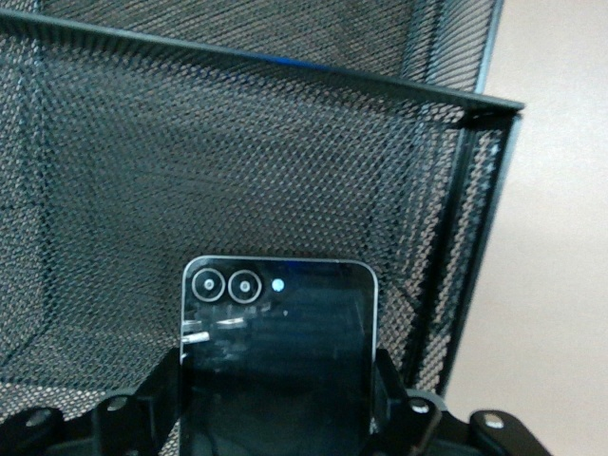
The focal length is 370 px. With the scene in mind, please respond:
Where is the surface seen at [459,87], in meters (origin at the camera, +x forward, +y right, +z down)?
(0.155, 0.065, -0.060)

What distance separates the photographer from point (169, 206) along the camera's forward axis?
0.263 metres

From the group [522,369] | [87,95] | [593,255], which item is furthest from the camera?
[522,369]

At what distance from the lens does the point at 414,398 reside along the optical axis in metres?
0.113

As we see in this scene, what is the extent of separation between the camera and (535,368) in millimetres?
317

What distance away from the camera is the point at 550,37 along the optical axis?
25.1 cm

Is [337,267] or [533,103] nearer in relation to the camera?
[337,267]

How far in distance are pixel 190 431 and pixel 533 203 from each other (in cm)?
27.7

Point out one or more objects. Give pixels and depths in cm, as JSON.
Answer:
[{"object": "small squarish black phone", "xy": [279, 324], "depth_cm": 14.0}]

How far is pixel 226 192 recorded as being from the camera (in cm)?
26.2

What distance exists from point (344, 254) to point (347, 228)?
0.065 feet

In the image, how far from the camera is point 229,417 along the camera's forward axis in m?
0.143

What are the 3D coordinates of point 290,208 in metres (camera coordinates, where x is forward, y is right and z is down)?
(0.267, -0.012, -0.015)

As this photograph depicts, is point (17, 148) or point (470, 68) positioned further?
point (17, 148)

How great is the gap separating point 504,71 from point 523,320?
198 millimetres

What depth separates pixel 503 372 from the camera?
0.317 m

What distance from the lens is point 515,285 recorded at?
297mm

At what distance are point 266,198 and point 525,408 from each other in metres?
0.297
